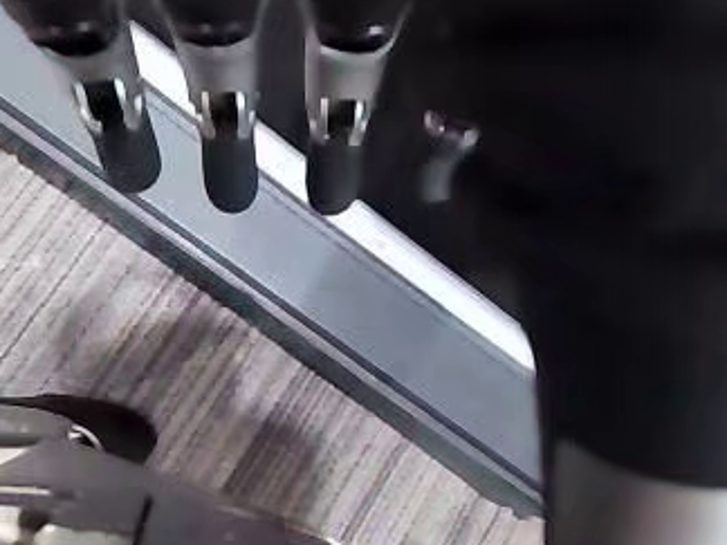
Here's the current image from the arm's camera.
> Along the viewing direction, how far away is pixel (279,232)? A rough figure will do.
About 19 inches.
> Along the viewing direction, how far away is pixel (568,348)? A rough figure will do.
About 3 inches.
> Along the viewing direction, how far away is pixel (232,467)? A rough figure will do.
About 22 inches.
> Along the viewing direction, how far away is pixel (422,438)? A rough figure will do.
About 24 inches.
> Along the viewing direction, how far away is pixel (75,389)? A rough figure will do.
About 21 inches.
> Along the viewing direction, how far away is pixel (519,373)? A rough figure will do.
About 20 inches.
